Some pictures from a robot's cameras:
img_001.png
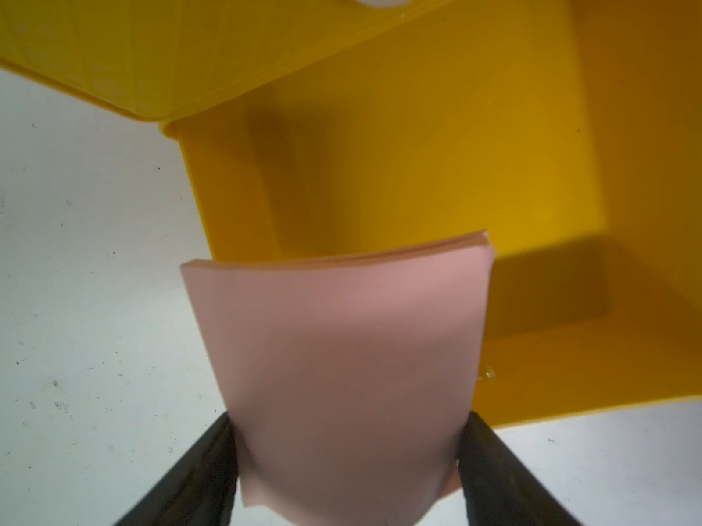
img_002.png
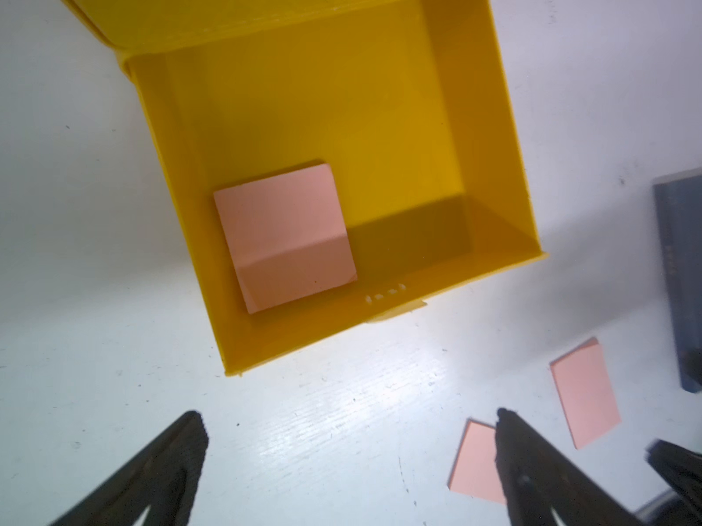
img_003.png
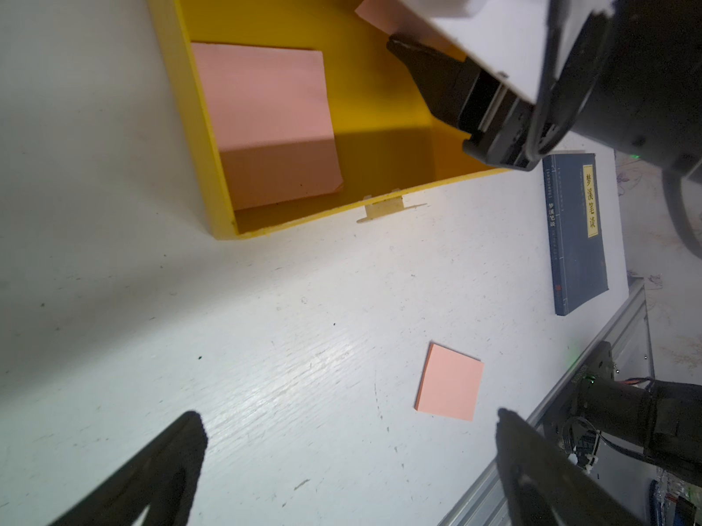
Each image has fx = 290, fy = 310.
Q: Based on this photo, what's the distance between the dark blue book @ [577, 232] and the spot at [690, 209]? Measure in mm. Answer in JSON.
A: {"value_mm": 314}
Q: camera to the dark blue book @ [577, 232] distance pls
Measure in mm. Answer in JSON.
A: {"value_mm": 379}
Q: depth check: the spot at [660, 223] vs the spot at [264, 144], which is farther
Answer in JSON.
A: {"value": "spot at [660, 223]"}
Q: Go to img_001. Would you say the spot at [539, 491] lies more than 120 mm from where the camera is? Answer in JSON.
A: {"value": false}
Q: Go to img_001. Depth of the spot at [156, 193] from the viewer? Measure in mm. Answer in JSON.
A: {"value_mm": 194}
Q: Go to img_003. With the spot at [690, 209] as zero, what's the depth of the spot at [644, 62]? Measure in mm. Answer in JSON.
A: {"value_mm": -395}
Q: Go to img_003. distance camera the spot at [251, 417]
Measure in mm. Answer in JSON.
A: {"value_mm": 171}
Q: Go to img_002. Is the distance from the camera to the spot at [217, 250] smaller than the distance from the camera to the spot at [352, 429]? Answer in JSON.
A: {"value": true}
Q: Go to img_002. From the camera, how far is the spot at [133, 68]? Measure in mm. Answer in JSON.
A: {"value_mm": 129}
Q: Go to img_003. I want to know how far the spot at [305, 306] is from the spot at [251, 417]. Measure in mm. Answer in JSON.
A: {"value_mm": 66}
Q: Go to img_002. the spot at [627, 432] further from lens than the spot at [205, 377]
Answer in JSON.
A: {"value": true}
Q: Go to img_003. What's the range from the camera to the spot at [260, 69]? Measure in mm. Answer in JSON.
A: {"value_mm": 169}
